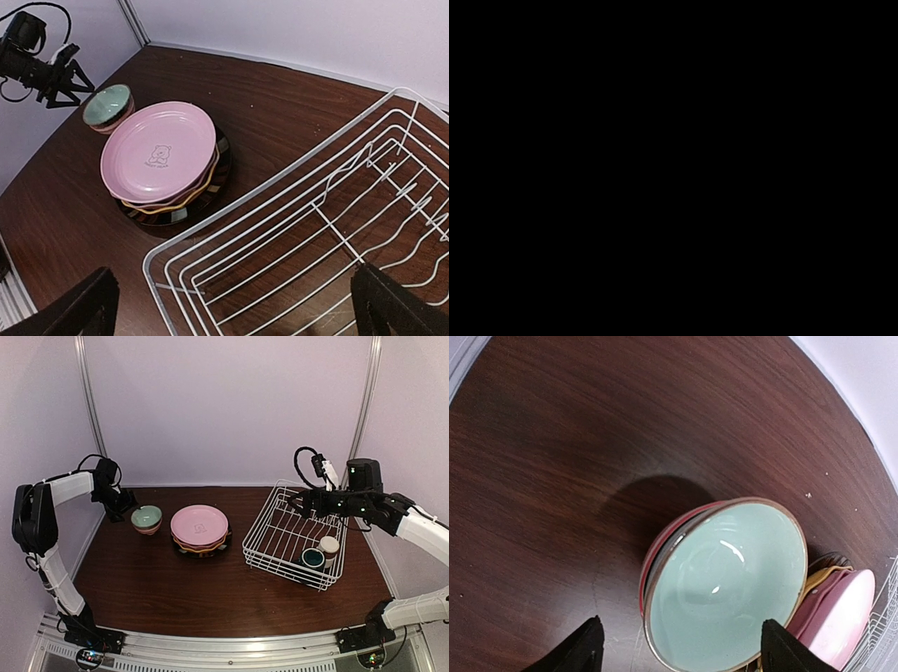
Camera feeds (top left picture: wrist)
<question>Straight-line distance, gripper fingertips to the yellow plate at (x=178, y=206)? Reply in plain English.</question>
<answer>312 mm in a straight line.</answer>
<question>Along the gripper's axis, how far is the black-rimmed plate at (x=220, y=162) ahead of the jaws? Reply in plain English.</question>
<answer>330 mm or so.</answer>
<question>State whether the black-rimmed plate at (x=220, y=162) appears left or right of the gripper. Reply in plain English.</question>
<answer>From what I can see, left.</answer>
